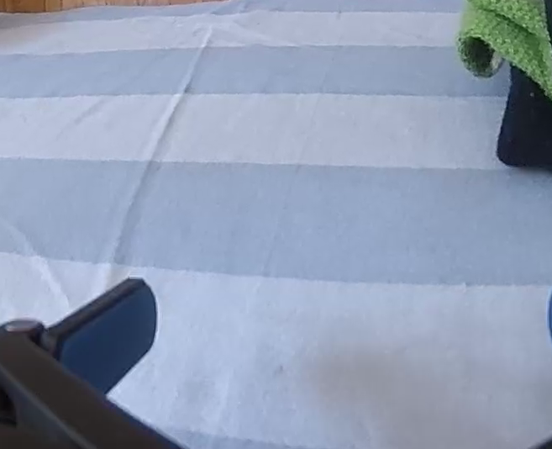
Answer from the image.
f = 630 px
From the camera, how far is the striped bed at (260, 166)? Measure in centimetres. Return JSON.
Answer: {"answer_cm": 26.5}
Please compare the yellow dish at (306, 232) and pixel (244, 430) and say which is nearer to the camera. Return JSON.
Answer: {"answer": null}
